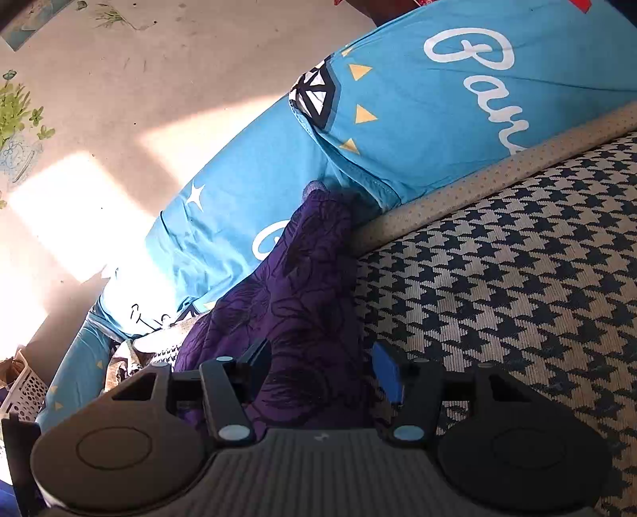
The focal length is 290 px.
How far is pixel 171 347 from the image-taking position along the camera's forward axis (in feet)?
1.56

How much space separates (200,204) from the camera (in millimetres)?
357

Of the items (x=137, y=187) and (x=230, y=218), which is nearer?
(x=230, y=218)

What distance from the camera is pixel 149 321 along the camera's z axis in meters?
0.54

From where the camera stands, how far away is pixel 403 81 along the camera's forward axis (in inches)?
8.62

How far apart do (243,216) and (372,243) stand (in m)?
0.16

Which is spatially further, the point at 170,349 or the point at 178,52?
the point at 178,52

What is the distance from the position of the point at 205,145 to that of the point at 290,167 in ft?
2.28

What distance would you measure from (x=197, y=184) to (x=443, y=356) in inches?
13.62

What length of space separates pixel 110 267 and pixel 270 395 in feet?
2.75

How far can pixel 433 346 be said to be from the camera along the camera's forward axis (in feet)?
0.58

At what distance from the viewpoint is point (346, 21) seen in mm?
971

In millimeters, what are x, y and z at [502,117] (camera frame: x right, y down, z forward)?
(167, -145, 205)

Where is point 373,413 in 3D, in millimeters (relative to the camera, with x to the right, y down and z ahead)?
(34, 89, 176)

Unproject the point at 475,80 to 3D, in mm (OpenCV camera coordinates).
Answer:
(138, -174, 195)

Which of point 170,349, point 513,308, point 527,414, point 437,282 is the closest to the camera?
point 527,414

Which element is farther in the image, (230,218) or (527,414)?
(230,218)

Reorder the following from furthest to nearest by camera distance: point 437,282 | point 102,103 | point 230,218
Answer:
point 102,103 → point 230,218 → point 437,282

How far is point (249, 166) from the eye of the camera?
31.2 centimetres

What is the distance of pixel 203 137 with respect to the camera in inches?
32.18

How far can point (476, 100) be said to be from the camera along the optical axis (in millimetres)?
205

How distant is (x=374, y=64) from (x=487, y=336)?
0.807ft

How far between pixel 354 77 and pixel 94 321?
737 mm
